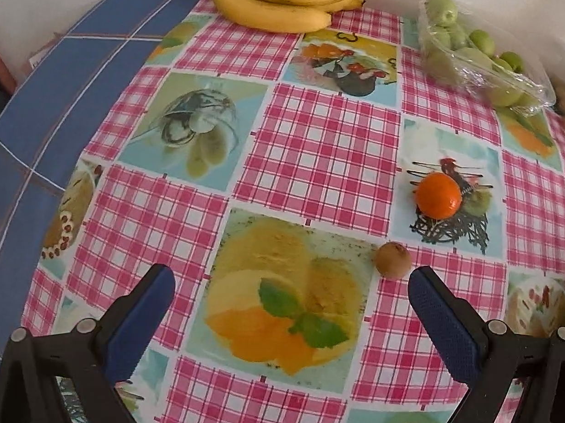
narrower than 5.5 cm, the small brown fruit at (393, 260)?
yep
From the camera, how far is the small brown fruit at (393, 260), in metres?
approx. 0.17 m
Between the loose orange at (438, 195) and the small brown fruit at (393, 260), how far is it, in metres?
approx. 0.06 m
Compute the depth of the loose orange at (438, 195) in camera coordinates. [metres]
approx. 0.19 m
